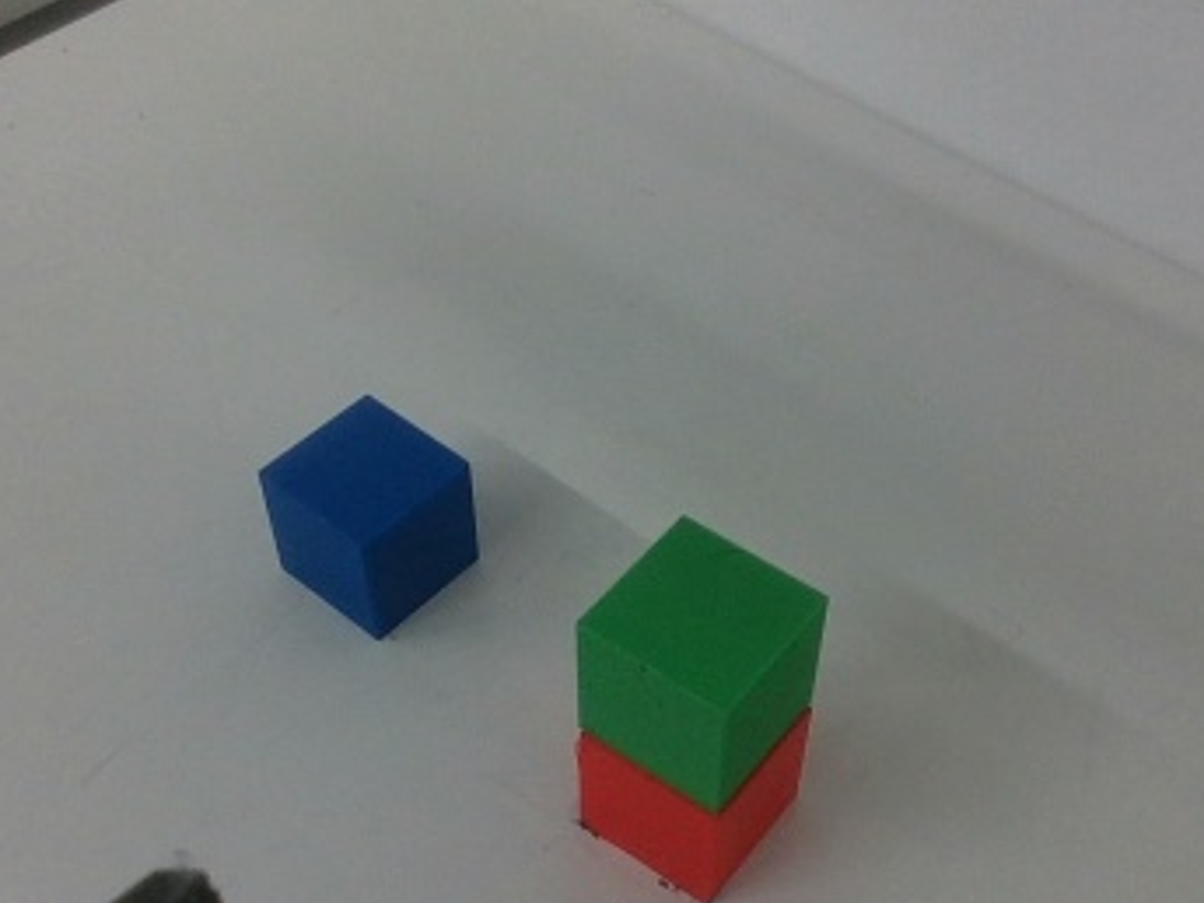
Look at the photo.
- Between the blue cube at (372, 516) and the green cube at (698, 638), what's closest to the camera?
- Closer: the green cube
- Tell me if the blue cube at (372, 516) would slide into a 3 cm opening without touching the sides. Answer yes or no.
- No.
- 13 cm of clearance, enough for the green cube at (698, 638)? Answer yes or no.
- Yes.
